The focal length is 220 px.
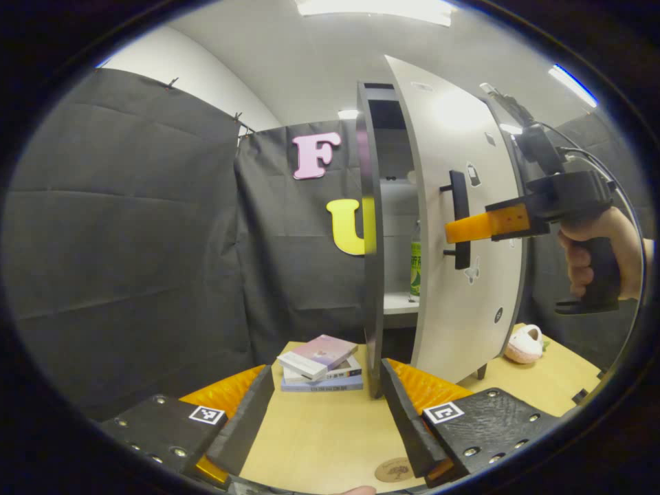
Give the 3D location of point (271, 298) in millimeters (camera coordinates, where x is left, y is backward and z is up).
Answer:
(299, -1079, -297)

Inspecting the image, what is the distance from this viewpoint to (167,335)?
639 millimetres

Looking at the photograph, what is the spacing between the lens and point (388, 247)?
2.414 feet

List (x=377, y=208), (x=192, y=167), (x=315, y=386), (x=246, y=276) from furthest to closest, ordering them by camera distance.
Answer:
(x=246, y=276), (x=192, y=167), (x=315, y=386), (x=377, y=208)

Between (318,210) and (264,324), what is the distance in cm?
74.9

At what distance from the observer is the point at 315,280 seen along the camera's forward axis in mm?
1067

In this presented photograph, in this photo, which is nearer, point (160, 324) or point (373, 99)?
point (373, 99)

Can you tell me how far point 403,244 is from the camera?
73.2cm

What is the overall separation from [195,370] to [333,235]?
101.4 cm

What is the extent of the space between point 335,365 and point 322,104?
3.073 metres

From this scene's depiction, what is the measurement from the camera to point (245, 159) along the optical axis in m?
1.134

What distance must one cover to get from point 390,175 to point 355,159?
47.9 cm

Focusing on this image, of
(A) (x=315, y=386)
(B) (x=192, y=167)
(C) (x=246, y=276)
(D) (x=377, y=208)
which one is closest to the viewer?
(D) (x=377, y=208)

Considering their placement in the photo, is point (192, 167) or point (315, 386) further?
point (192, 167)

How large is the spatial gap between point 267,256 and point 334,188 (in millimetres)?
526

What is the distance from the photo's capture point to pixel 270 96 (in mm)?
2051

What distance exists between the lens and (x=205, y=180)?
904mm

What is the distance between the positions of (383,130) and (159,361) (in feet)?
4.427

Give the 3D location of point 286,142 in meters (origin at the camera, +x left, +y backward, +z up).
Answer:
(0.254, -1.159, 0.713)

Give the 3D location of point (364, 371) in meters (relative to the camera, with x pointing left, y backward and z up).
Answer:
(-0.128, -0.659, -0.499)

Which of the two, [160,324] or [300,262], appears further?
[300,262]

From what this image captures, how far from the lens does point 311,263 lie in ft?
3.533

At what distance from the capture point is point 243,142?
3.814 ft
